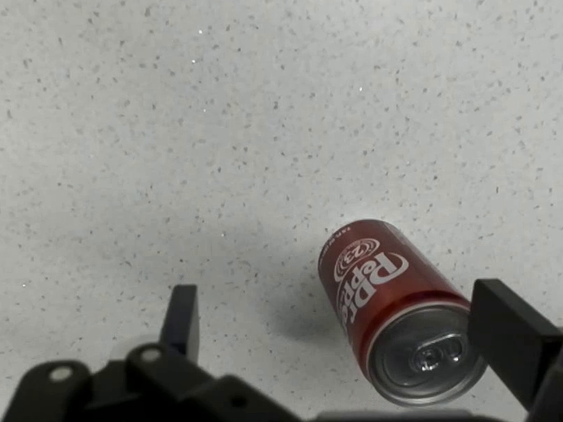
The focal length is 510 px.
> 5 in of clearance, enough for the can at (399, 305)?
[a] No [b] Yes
b
